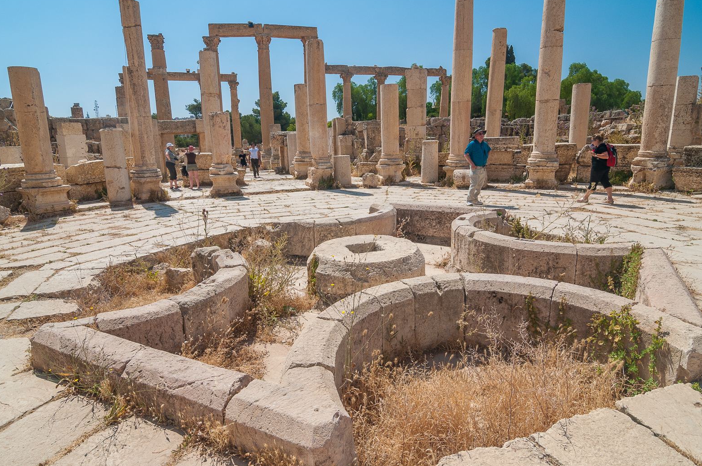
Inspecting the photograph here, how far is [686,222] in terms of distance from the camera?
6.56m

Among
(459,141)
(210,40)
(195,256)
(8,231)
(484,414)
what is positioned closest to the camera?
(484,414)

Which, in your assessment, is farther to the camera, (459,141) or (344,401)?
(459,141)

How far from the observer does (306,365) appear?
2415 mm

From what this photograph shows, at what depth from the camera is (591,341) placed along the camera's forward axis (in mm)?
3107

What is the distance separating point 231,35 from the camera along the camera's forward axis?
19.7 metres

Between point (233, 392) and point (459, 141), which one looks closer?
point (233, 392)

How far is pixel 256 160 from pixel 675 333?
53.5 ft

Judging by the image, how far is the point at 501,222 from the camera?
5766mm

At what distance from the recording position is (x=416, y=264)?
4.41m

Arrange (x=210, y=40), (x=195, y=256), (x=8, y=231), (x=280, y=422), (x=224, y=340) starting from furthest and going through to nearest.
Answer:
(x=210, y=40)
(x=8, y=231)
(x=195, y=256)
(x=224, y=340)
(x=280, y=422)

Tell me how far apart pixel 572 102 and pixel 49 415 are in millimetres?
16030

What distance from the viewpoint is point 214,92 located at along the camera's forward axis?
12894 mm

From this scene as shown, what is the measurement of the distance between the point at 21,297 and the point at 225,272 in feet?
7.05

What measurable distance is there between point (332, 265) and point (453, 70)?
9.66 metres

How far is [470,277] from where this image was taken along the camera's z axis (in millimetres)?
3624

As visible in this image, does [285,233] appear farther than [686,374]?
Yes

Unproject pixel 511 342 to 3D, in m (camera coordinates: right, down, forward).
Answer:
(1.36, 0.92, 3.37)

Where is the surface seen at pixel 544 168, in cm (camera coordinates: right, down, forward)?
(522, -174, 1057)

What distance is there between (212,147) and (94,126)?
1416 centimetres

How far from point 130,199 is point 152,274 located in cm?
580

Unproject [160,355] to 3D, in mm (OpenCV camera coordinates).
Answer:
(-1177, 758, 2538)

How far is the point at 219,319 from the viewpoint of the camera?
3.54 meters
